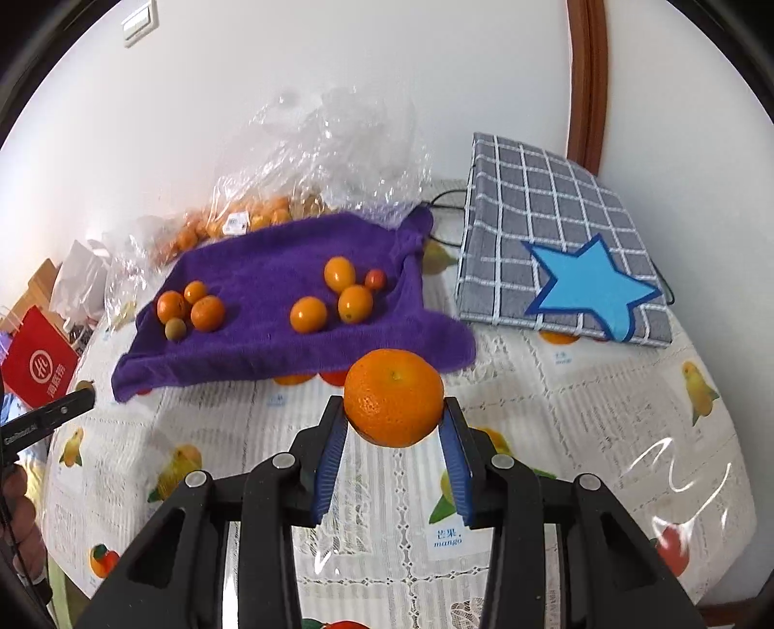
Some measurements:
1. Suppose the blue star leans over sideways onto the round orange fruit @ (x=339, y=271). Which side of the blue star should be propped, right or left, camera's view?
left
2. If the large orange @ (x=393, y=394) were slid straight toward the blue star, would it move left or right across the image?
right
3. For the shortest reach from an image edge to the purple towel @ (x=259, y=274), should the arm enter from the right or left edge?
left
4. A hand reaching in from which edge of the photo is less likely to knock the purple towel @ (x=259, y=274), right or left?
right
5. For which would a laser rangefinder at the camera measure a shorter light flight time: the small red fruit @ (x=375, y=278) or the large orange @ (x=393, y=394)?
the large orange
